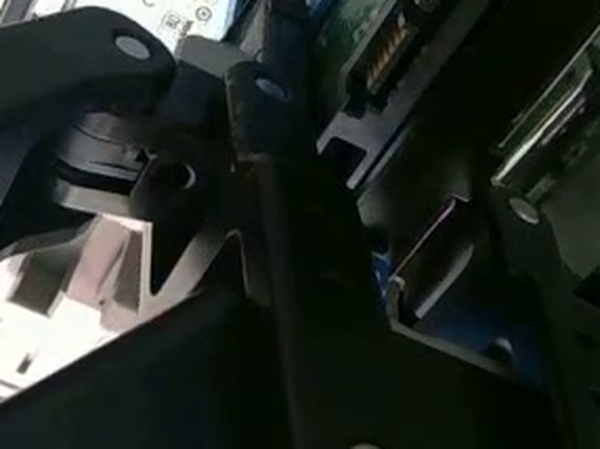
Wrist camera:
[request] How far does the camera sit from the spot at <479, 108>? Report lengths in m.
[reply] It's 0.124m away.
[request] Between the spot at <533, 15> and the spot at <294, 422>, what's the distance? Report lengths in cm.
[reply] I get 7.3cm.
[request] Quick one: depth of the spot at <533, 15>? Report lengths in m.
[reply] Roughly 0.115m from the viewpoint.
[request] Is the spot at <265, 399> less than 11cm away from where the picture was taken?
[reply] yes
